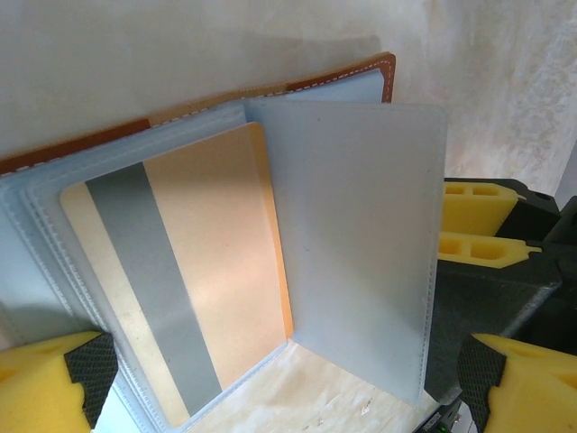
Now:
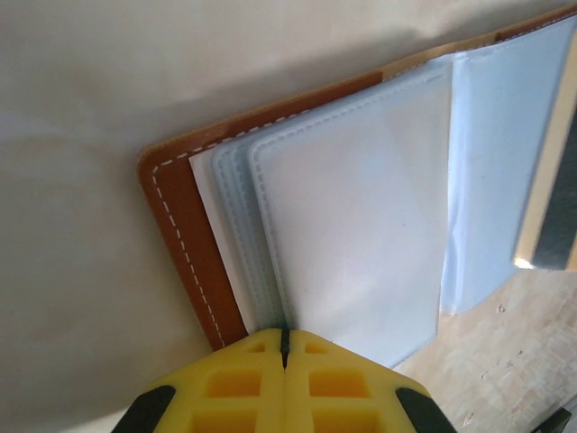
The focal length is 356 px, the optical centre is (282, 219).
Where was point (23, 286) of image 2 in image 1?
out of view
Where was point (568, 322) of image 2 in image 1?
hidden
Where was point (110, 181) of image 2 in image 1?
out of view
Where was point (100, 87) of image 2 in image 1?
out of view
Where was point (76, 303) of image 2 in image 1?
out of view
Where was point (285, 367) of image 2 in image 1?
on the gripper
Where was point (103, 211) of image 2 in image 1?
out of view
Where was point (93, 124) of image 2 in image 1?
out of view
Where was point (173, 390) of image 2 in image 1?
on the gripper
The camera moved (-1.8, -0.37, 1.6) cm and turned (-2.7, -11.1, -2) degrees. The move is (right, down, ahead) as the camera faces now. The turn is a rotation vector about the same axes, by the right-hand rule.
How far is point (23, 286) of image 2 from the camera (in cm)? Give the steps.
In image 1: out of view, so can't triangulate
Depth by eye ≈ 6.2 cm
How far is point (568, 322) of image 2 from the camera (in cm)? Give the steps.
In image 1: hidden, so can't triangulate
Depth by eye ≈ 28.4 cm
